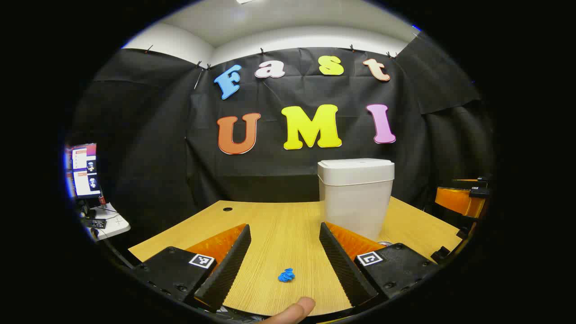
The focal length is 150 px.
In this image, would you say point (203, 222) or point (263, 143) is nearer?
point (203, 222)

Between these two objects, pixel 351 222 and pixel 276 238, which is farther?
pixel 276 238

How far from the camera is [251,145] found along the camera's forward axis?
2.505 feet

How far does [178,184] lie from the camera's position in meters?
0.681

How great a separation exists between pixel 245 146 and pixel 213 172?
258mm

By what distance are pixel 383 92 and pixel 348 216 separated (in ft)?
3.075

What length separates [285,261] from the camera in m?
0.278

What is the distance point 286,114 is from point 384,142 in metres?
0.592

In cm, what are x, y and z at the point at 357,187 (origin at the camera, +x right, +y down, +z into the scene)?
(14.7, 4.9, 26.9)

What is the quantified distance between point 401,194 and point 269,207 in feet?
2.678

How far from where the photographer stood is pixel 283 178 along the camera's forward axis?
74.6 centimetres

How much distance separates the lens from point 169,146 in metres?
0.617

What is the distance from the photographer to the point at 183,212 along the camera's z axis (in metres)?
0.689

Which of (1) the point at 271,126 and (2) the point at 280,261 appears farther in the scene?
(1) the point at 271,126

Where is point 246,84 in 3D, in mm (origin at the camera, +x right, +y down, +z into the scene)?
(-259, -603, 772)

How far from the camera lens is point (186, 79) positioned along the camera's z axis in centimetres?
62.7

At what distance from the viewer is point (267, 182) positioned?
2.468ft
